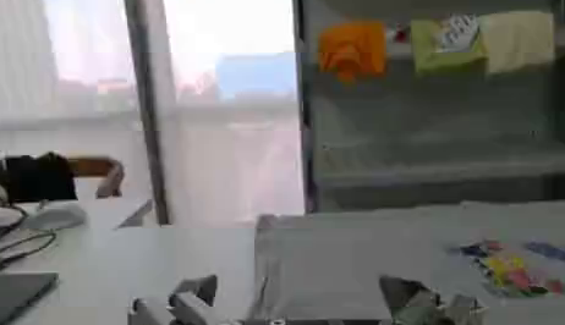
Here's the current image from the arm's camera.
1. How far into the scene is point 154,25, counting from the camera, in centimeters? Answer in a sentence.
The z-distance from the camera to point 154,25 is 178.4 centimeters.
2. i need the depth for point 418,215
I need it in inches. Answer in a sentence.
Point 418,215 is at a depth of 25.7 inches.
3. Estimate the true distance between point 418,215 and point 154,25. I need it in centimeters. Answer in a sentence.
The direct distance between point 418,215 and point 154,25 works out to 153.6 centimeters.
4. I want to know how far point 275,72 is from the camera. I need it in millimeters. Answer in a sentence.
Relative to the camera, point 275,72 sits at a depth of 1780 millimeters.
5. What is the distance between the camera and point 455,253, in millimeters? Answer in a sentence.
The distance from the camera to point 455,253 is 510 millimeters.
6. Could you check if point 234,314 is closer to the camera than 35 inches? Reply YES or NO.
YES.
